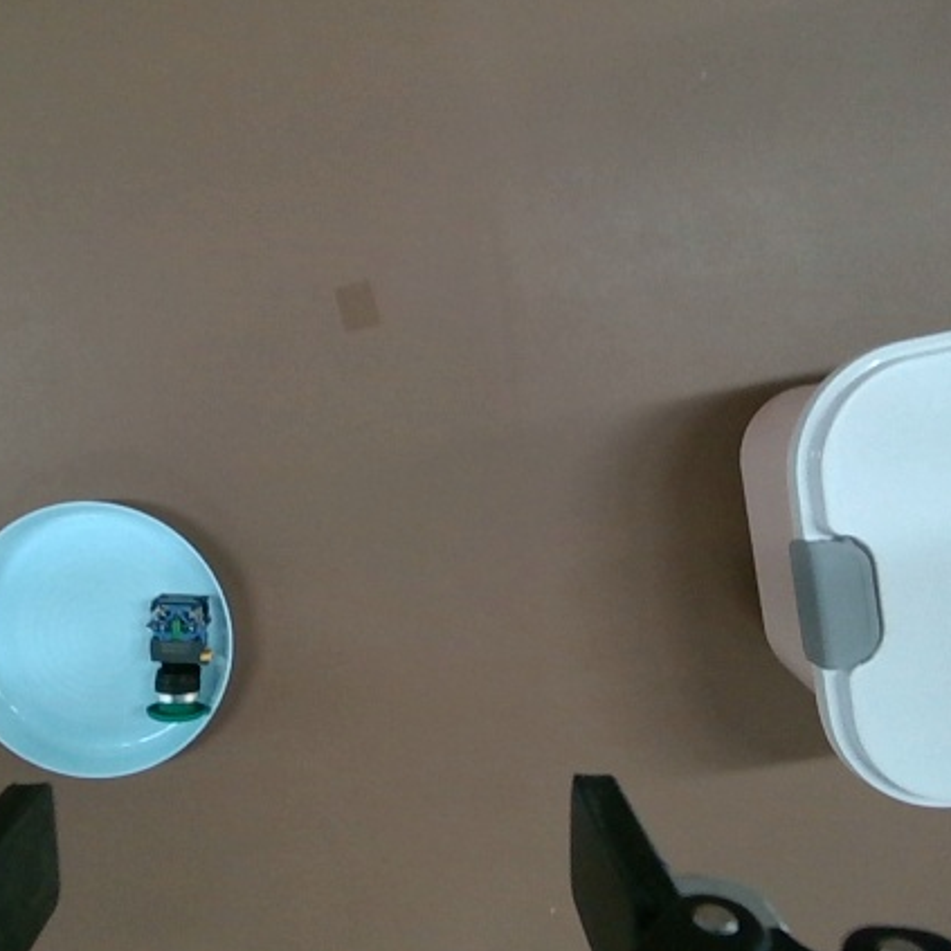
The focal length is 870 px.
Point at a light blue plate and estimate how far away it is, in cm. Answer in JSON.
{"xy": [55, 666], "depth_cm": 58.5}
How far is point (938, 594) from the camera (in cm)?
42.7
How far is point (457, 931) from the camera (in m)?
0.601
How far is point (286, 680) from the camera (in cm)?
58.7
